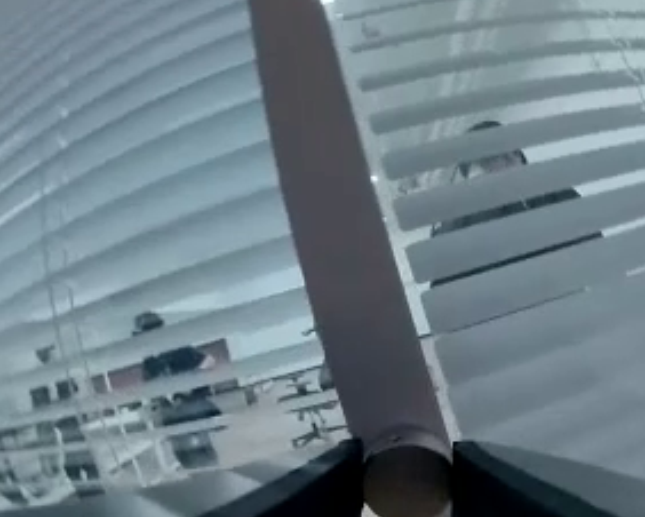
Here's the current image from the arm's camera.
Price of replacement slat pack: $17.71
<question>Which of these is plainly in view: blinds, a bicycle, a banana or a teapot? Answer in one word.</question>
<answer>Blinds</answer>
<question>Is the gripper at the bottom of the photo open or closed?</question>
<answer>The gripper looks open, with a gap between its two dark fingers.</answer>
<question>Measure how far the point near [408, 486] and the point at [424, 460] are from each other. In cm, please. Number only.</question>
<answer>1.0</answer>
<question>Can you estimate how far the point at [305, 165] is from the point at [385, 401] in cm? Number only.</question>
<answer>9.0</answer>
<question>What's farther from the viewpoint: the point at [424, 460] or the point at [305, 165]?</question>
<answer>point at [305, 165]</answer>
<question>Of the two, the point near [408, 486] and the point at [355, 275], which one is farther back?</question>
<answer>point at [355, 275]</answer>
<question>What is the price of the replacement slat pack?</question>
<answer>The replacement slat pack costs $17.71.</answer>
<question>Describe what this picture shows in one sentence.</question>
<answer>Pale slatted blinds hang on either side of an upright post, with a person and office-like furniture partly visible through the gaps and dark gripper fingers at the bottom edge.</answer>
